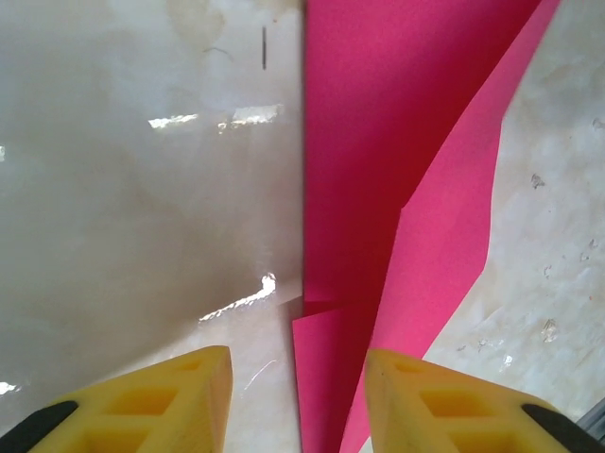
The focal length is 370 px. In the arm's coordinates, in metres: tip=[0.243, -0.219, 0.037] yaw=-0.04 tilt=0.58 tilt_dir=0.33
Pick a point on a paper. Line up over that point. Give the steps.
Paper: at (398, 70)
Where the gripper would land: (255, 322)
Error right in the picture ≈ 0.047 m
Error up in the picture ≈ 0.076 m
Picture right, in the arm's axes = (cos(yaw), sin(yaw)) = (cos(-0.04), sin(-0.04)) = (0.999, -0.040)
Picture up, in the arm's axes = (-sin(yaw), cos(yaw)) = (0.040, 0.999)
Move = error right · picture right + error up · picture up = 0.047 · (0.999, -0.040) + 0.076 · (0.040, 0.999) = (0.050, 0.074) m
Goal = tip + move = (0.243, -0.219) + (0.050, 0.074) = (0.293, -0.145) m
Distance to move = √(0.050² + 0.074²) = 0.089 m
Lined up before moving (within 0.02 m)? 0.089 ≥ 0.02, so no
